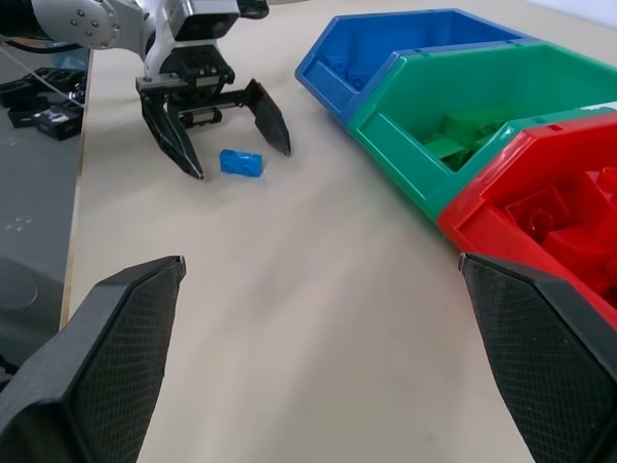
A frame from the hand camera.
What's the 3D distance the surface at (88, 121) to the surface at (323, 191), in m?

0.232

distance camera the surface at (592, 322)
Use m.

0.066

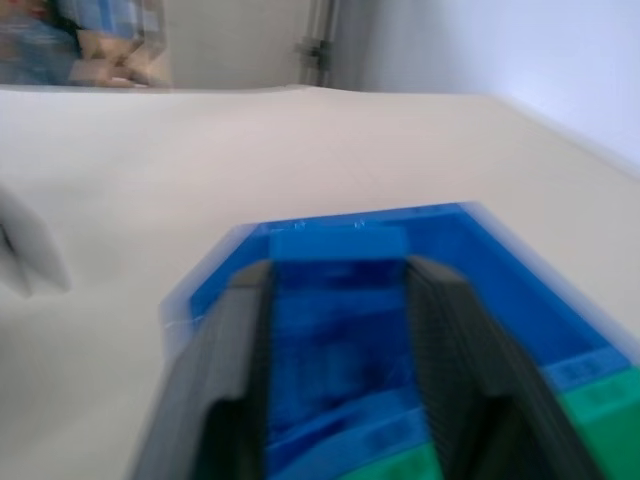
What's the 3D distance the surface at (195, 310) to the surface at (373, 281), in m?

0.102

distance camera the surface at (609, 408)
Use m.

0.131

